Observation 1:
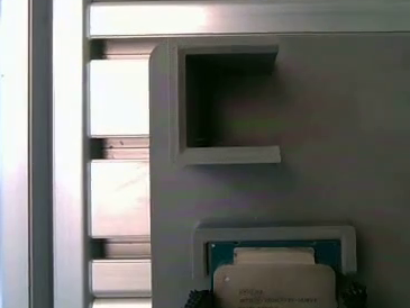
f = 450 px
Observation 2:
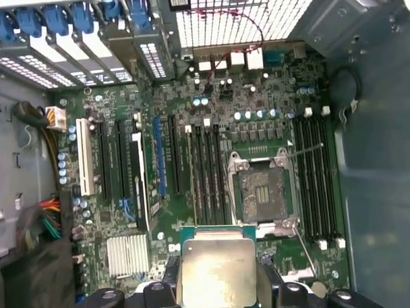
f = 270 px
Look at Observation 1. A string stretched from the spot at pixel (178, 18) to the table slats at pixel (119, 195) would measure 7.4 cm.
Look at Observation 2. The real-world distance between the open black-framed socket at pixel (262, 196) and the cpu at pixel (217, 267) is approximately 16.5 cm.
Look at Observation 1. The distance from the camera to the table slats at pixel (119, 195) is 18.1 cm.
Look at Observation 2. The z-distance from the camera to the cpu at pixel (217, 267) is 15.1 cm.
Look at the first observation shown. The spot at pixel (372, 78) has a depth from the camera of 16.5 cm.
